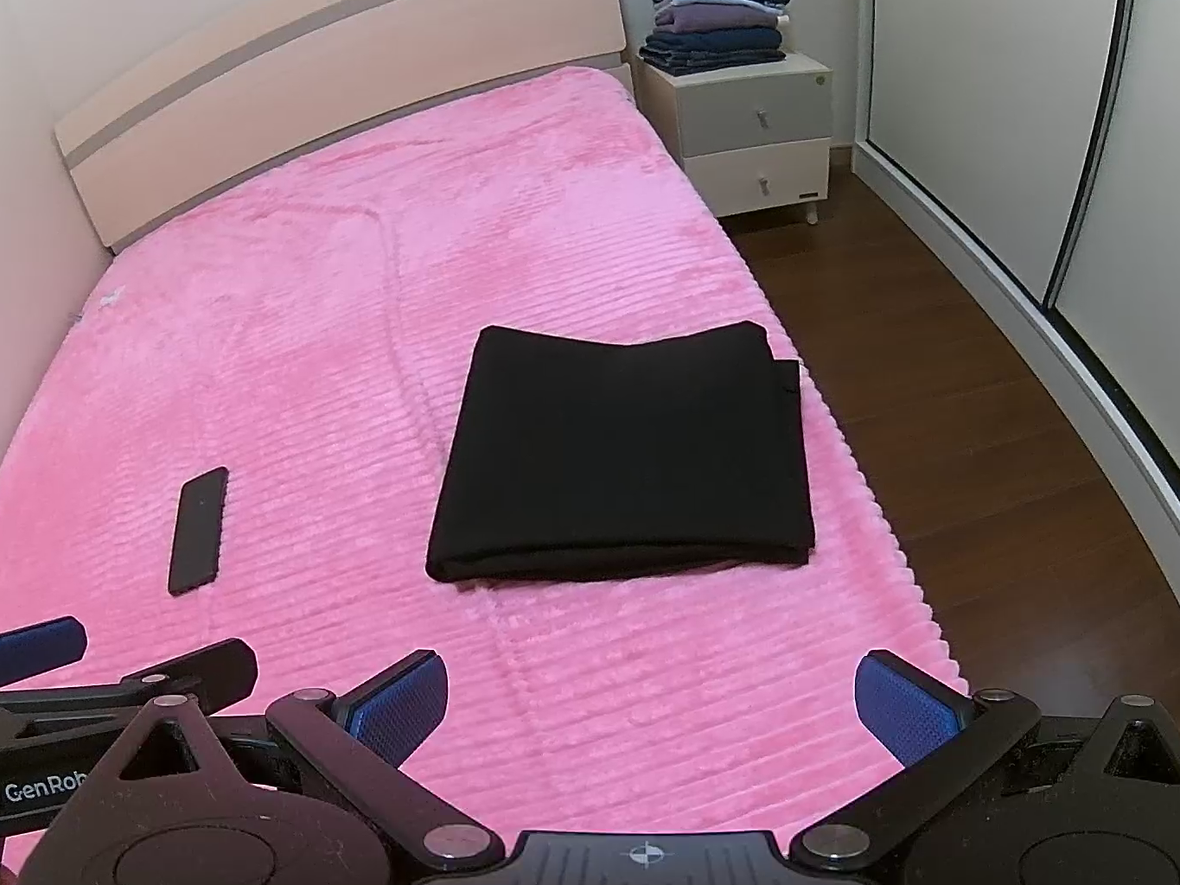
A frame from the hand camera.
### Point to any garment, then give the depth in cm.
(621, 457), 57.4cm

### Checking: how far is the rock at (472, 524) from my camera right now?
Not found.

